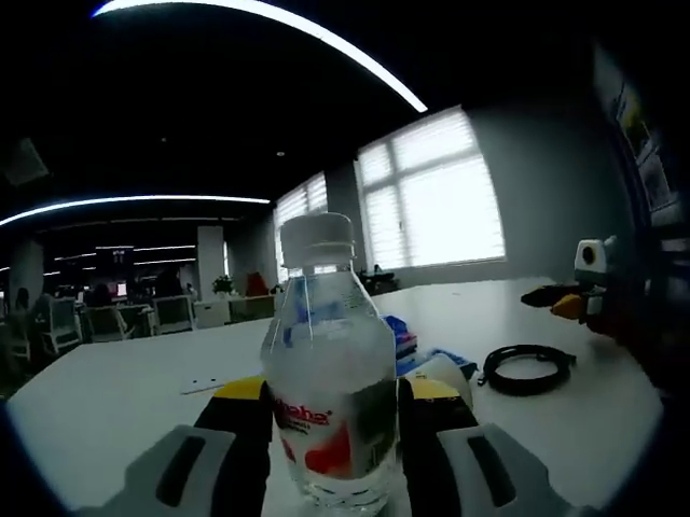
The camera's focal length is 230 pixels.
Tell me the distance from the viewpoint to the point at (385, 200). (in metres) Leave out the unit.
2.888
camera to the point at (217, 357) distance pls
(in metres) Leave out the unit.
0.445
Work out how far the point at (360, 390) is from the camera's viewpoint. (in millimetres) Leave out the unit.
82
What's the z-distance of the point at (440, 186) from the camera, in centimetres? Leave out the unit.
231.8
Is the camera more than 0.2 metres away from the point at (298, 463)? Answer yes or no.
no
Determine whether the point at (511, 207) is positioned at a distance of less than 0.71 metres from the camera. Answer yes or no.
no
